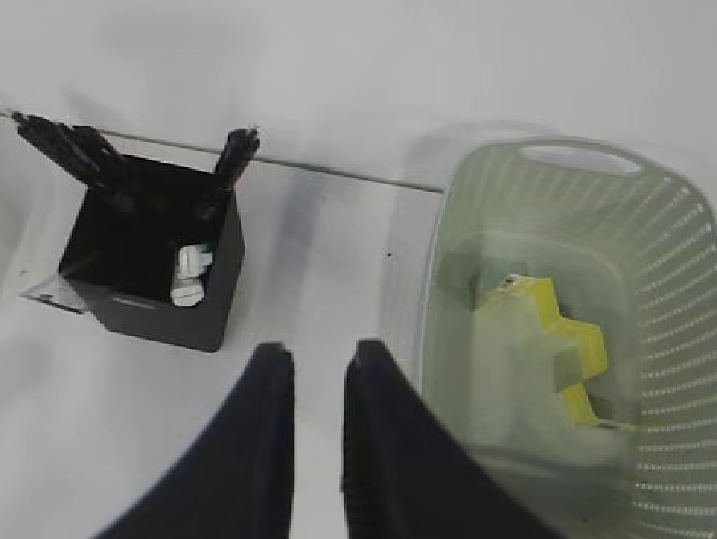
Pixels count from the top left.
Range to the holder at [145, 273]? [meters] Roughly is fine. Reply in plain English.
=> Looks like 0.39m.
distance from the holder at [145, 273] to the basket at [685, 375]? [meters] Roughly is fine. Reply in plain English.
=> My estimate is 0.30m.
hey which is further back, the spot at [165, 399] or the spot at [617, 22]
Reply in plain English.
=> It would be the spot at [617, 22].
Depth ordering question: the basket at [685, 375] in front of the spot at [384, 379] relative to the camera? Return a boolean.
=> false
